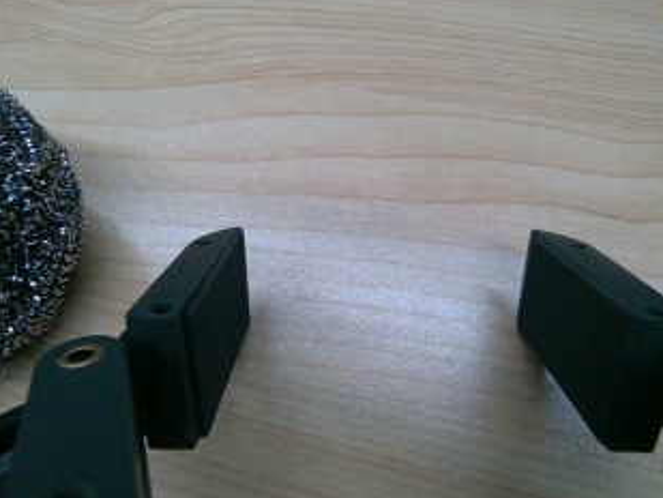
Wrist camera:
Pixel (106, 318) sits 11.0cm from the camera.
From where the picture was taken, pixel (7, 222) is about 8.5cm away.
From the viewpoint of this photo, pixel (644, 217) is 12.0cm away.
From pixel (9, 207) to pixel (106, 318) it is 3.5cm.
The camera is separated from pixel (655, 35) by 15.4cm.
The range from the camera to pixel (264, 305) is 11.1cm.
Going straight from pixel (7, 222) to pixel (644, 217) covers 14.5cm.
